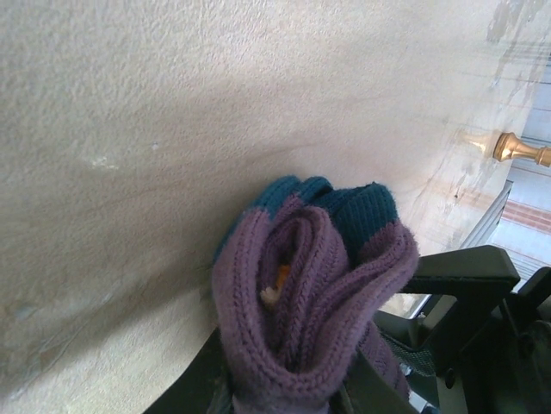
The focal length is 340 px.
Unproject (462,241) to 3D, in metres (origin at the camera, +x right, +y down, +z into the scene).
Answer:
(0.217, 0.041, 0.379)

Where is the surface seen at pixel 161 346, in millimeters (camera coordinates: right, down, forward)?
(-33, 42, 100)

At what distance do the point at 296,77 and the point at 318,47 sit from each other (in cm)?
1.2

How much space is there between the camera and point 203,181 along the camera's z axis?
0.089 meters

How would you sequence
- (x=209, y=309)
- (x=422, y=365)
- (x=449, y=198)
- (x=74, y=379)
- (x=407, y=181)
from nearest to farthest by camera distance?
(x=74, y=379) < (x=209, y=309) < (x=422, y=365) < (x=407, y=181) < (x=449, y=198)

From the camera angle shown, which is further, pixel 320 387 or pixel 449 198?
pixel 449 198

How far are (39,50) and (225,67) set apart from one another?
39 mm

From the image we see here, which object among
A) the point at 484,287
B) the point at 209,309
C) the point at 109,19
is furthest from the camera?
the point at 484,287

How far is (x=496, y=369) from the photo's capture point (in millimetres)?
139

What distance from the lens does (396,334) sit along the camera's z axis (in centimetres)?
15.7

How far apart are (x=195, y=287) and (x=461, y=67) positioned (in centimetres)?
18.8

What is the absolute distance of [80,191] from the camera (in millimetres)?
67

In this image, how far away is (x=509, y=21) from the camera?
219mm

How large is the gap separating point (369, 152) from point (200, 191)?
87mm

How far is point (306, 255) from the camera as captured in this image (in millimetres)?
81

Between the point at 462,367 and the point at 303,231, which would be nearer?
the point at 303,231

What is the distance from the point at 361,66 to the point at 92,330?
117 millimetres

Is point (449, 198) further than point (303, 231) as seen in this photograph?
Yes

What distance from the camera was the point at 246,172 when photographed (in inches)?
3.88

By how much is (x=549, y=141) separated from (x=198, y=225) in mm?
511

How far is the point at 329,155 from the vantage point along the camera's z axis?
0.413 feet

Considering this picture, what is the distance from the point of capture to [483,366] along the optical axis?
0.146 meters

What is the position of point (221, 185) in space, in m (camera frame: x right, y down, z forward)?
(-0.014, -0.006, 0.094)
